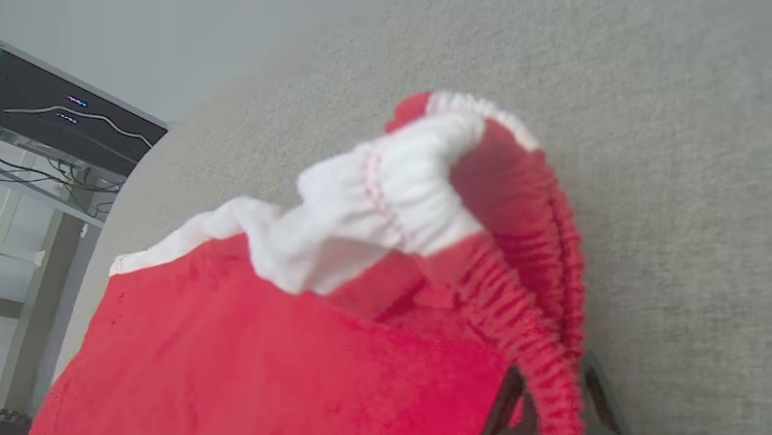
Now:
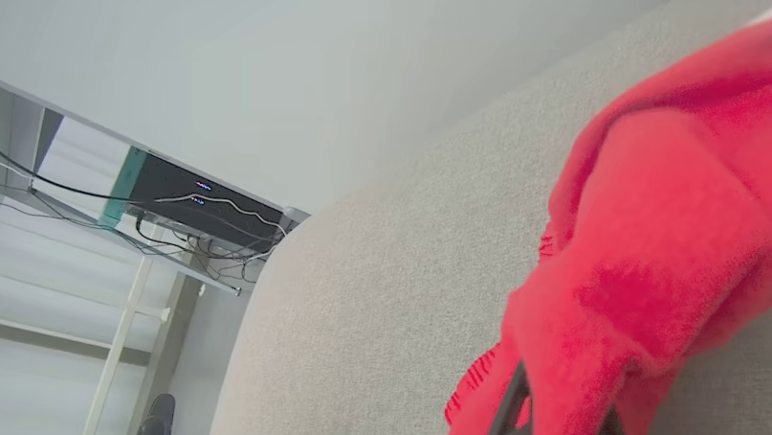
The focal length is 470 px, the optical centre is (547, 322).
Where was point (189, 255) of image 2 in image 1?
[67, 188]
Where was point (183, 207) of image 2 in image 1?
[47, 123]
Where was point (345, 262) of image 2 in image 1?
[207, 167]
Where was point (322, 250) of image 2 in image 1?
[182, 155]
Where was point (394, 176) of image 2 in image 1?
[285, 44]
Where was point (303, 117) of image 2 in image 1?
out of view
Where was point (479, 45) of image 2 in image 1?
out of view
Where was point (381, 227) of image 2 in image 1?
[259, 113]
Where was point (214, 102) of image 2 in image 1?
out of view
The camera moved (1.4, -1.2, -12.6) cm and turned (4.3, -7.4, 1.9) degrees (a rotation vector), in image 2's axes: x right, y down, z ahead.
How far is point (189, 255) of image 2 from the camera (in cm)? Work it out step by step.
In image 1: (67, 188)
Lens distortion: too large to triangulate
Depth ≈ 168.5 cm
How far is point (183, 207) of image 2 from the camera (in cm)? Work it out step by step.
In image 1: (47, 123)
Lens distortion: too large to triangulate
Depth ≈ 146.7 cm
